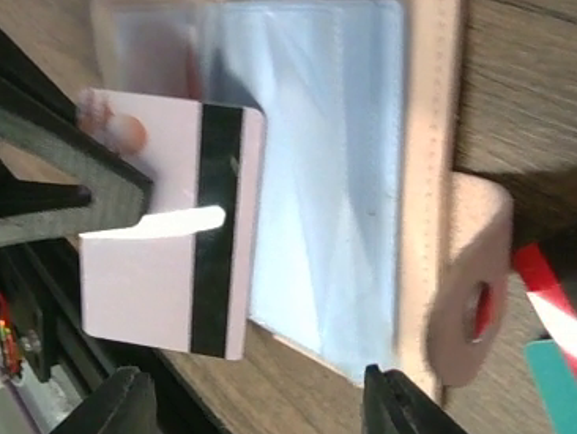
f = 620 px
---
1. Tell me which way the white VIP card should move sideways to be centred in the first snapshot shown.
Right
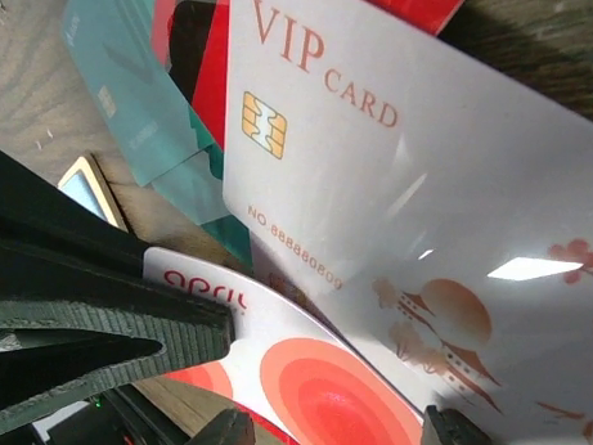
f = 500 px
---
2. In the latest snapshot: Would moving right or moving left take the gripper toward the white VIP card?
Right
